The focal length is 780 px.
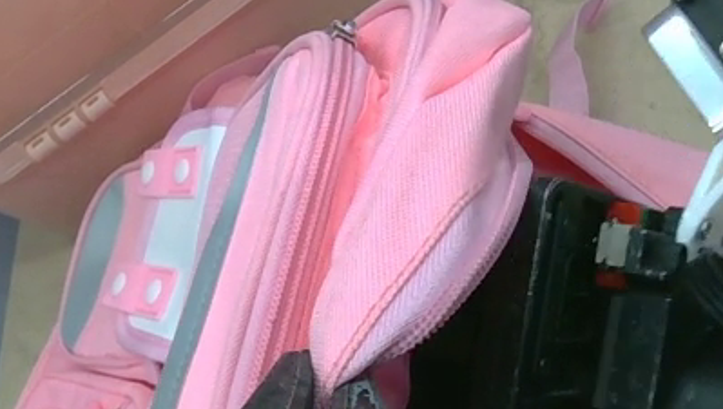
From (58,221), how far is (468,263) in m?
0.420

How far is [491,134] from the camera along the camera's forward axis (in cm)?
16.0

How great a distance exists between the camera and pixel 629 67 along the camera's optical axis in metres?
0.469

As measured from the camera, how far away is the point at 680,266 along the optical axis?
169 mm

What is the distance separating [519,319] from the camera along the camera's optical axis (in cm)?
16.6

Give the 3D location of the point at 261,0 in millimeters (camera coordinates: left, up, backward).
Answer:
(57, 116, -452)

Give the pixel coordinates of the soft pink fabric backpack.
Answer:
(205, 221)

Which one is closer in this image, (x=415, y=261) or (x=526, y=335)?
(x=415, y=261)

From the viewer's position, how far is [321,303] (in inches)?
5.71

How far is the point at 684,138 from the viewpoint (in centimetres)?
44.0

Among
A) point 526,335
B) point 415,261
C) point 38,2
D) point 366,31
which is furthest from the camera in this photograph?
point 38,2

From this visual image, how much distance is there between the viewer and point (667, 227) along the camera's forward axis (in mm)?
176

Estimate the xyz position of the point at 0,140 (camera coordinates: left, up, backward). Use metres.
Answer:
(0.203, 0.036, -0.441)

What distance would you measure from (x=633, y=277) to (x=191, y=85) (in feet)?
1.156

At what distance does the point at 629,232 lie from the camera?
0.172 m

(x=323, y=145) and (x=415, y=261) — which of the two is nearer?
(x=415, y=261)

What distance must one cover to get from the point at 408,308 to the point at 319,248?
0.141ft

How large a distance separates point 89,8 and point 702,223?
1.119 feet
